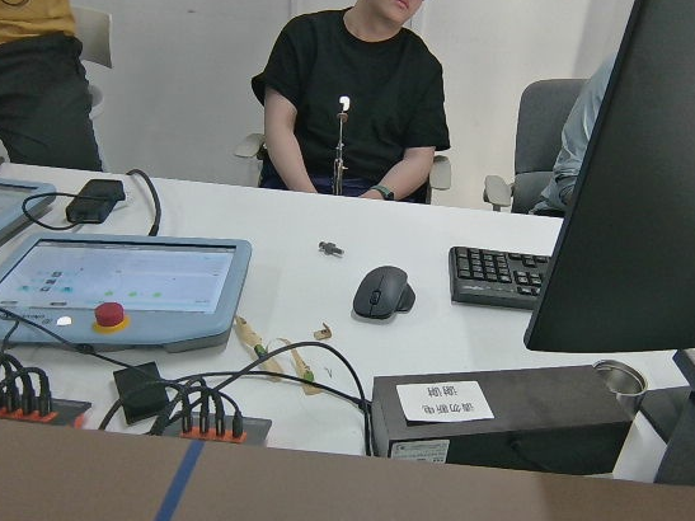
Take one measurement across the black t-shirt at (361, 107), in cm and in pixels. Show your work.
True span ≈ 39.5 cm
Edge pixels: (317, 13), (389, 167)
Apparent span = √((389 - 317)² + (167 - 13)²) = 170 px
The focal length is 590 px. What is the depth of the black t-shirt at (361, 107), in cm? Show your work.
Depth = focal length · true span / apparent span = 590 · 39.5 / 170 = 137.1 cm
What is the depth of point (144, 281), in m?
0.723
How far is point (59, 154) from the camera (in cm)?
126.2
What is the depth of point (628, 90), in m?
0.371
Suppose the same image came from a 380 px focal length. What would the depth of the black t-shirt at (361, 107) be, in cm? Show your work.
Depth = focal length · true span / apparent span = 380 · 39.5 / 170 = 88.3 cm
